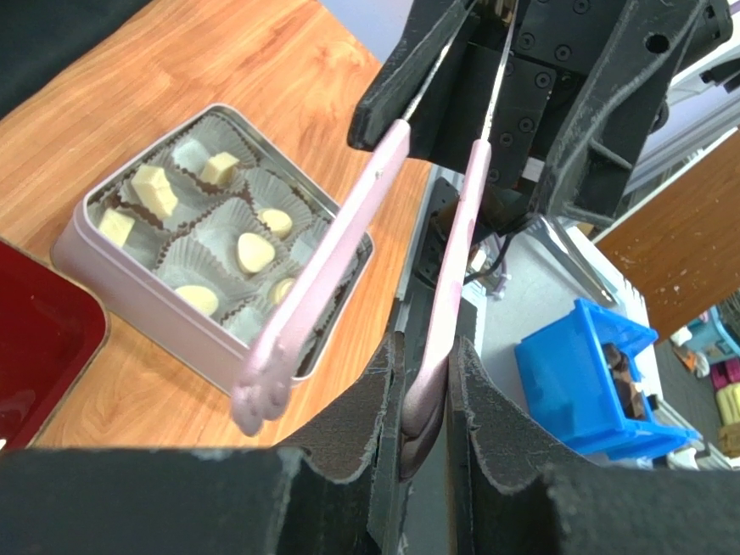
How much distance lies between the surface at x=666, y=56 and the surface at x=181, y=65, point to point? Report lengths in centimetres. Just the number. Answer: 47.3
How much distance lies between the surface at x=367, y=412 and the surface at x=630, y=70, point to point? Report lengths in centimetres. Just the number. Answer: 14.2
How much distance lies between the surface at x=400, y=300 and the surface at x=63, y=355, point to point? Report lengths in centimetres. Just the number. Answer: 31.8
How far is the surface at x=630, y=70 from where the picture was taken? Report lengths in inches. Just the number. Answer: 6.6
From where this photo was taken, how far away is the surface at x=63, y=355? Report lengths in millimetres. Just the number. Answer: 349
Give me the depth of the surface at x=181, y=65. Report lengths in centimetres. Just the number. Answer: 53.8
